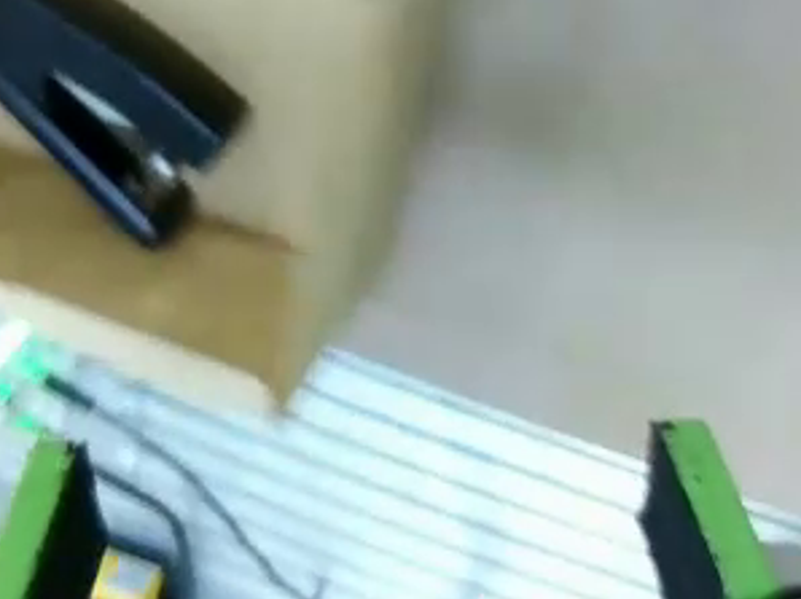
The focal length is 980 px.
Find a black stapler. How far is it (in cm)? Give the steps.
Location: (100, 84)
Endpoints: (30, 131), (142, 19)
Size in the image = √((142 - 30)² + (131 - 19)²) = 158 px
Real size ≈ 5.5 cm
Distance = focal length × real size / size in the image = 980 × 5.5 / 158 = 34.1 cm
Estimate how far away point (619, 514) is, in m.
0.540
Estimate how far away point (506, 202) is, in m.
0.308
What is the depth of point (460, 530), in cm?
59.5
